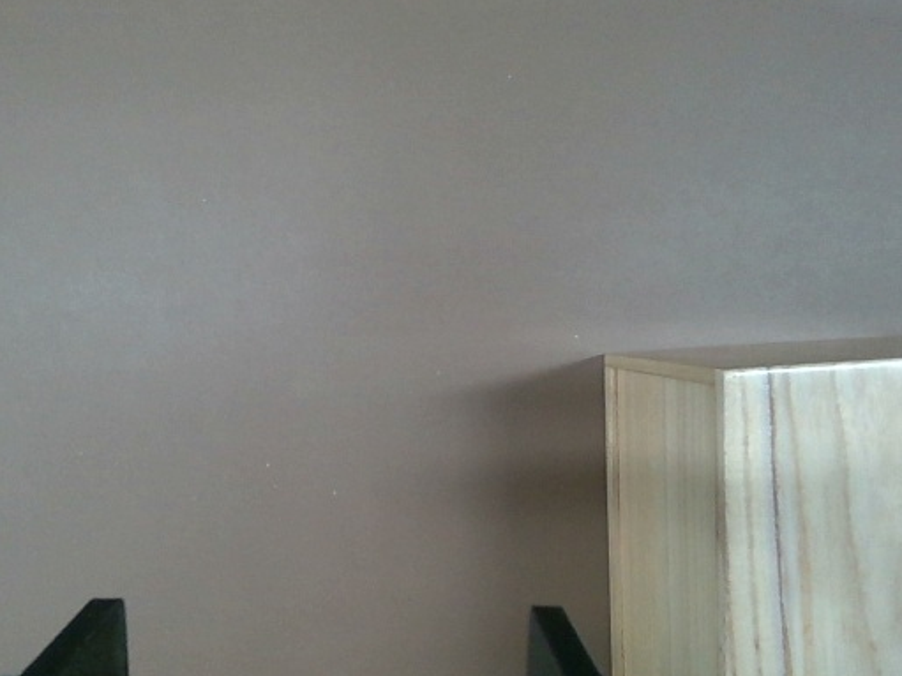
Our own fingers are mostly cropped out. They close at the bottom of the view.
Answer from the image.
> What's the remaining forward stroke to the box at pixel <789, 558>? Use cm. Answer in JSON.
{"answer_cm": 24.7}
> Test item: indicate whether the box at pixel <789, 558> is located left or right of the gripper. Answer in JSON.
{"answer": "right"}
